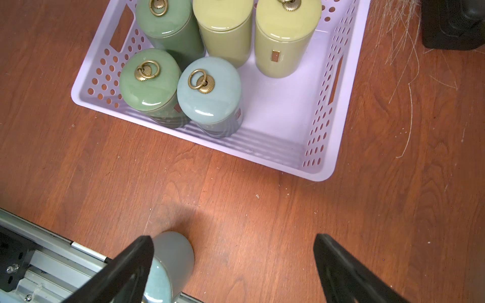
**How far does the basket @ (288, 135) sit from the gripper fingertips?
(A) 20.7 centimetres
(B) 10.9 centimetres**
(A) 20.7 centimetres

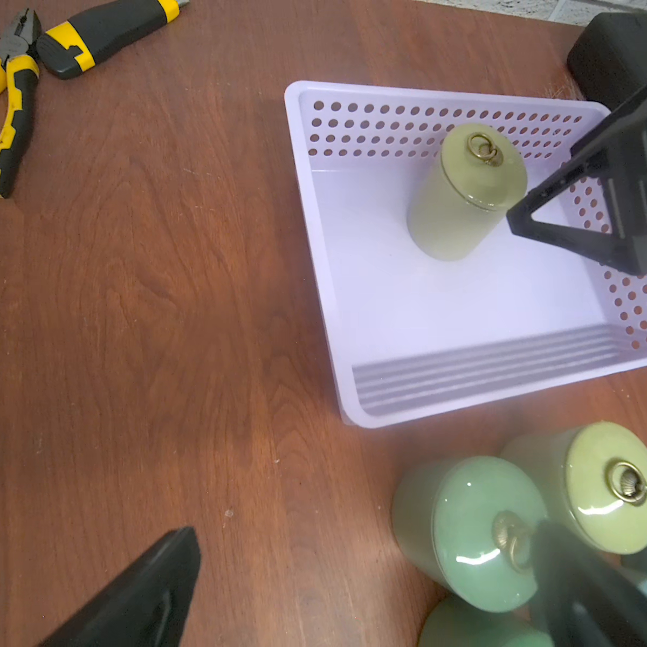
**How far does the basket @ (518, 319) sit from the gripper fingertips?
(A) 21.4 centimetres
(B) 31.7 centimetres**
(B) 31.7 centimetres

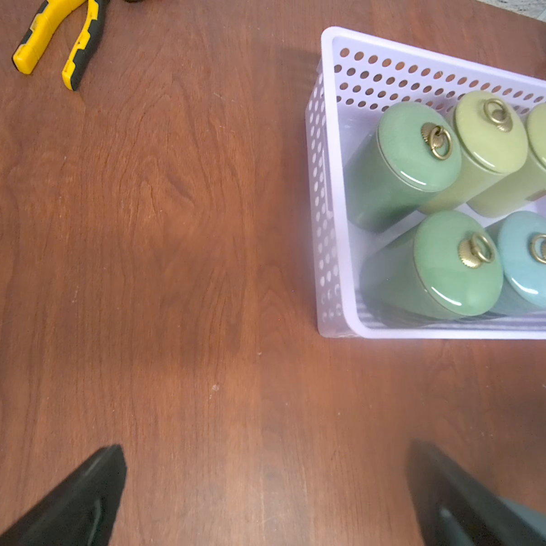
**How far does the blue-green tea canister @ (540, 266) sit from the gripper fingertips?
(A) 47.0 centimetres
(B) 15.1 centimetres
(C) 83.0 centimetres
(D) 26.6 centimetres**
(D) 26.6 centimetres

